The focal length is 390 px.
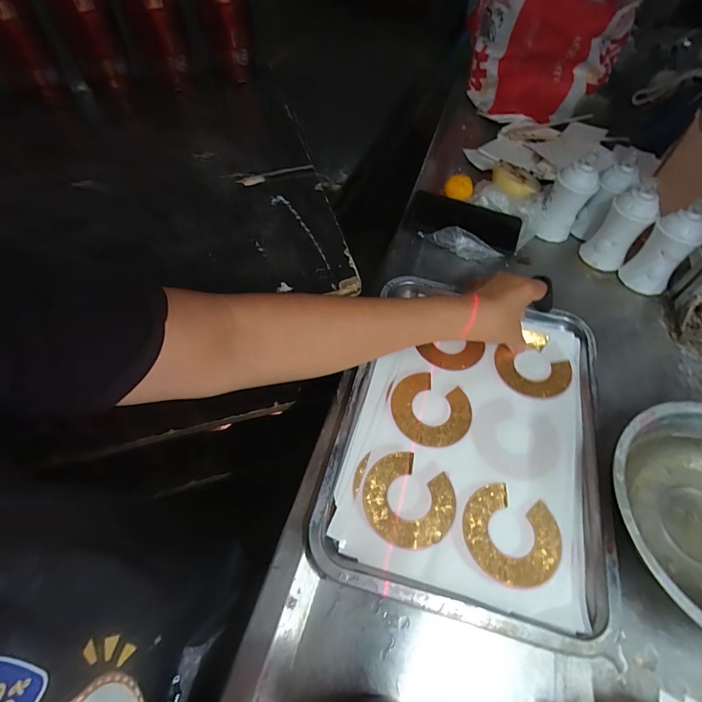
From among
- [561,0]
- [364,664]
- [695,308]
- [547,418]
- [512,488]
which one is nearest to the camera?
[364,664]

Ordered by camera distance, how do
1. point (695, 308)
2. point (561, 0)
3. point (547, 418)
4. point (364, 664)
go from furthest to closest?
1. point (561, 0)
2. point (695, 308)
3. point (547, 418)
4. point (364, 664)

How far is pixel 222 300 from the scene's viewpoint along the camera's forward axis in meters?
0.32

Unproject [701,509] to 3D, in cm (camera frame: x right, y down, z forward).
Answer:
(32.8, 14.9, 36.3)

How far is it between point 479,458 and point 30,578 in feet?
1.13

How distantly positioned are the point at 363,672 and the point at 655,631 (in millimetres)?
242

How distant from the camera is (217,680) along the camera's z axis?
31.8 centimetres

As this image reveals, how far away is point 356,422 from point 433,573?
0.14 m

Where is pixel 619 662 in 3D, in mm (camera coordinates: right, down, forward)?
(210, 243, 302)

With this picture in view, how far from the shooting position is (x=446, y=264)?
1.838 ft

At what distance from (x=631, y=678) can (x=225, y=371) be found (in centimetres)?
39.3

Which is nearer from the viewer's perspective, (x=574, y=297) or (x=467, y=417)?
(x=467, y=417)

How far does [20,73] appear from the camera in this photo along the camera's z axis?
24.44 inches

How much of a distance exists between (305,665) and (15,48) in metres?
0.90

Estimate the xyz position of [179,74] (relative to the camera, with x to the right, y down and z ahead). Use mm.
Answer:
(-300, -482, 692)

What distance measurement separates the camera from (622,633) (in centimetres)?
30.3

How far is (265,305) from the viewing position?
32.5cm

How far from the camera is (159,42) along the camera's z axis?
2.134 feet

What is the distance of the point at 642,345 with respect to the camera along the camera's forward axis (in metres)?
0.49

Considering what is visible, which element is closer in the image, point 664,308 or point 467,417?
point 467,417

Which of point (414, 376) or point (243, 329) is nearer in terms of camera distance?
point (243, 329)

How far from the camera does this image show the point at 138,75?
0.74 metres

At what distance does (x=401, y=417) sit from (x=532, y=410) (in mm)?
142
